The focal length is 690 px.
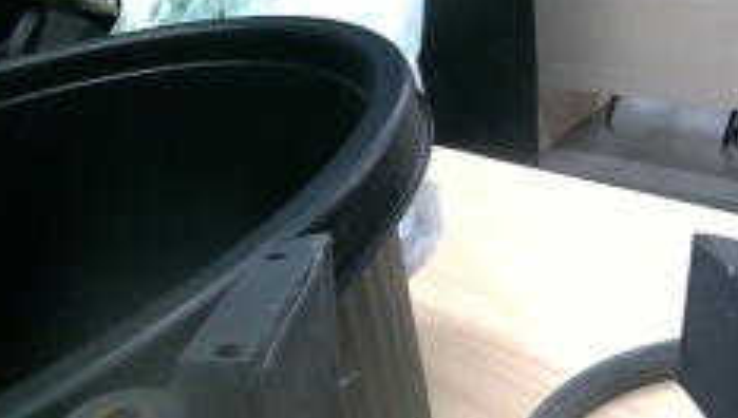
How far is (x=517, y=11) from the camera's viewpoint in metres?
1.522

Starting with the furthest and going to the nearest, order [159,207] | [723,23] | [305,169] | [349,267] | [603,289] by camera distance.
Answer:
[723,23] → [603,289] → [159,207] → [305,169] → [349,267]

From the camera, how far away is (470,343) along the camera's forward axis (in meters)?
0.480

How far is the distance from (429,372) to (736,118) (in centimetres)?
181.2

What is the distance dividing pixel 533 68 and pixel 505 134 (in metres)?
0.212

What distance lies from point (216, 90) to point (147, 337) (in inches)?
7.81

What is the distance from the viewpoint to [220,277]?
0.084 metres

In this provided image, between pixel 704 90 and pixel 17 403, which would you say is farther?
pixel 704 90

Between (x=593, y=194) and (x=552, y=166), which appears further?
(x=552, y=166)

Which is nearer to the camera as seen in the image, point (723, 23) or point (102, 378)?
point (102, 378)

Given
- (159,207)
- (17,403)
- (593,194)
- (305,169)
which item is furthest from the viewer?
(593,194)

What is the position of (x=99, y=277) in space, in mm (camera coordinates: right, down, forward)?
(-111, 29, 301)

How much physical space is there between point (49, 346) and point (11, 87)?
0.106m

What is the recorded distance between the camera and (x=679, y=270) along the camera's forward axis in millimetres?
491

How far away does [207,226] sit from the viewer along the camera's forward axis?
29.1 centimetres

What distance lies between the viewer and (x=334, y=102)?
0.225 metres

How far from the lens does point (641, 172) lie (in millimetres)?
1906

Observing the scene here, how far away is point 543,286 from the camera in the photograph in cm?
51.7

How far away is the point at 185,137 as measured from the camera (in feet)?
0.928

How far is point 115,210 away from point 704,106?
1.682 meters

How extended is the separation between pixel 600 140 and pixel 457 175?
1.570 m

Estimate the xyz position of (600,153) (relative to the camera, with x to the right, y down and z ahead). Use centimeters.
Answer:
(71.5, -17.1, 206.5)

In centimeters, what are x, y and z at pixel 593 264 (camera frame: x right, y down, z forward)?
(17.8, 4.4, 52.5)
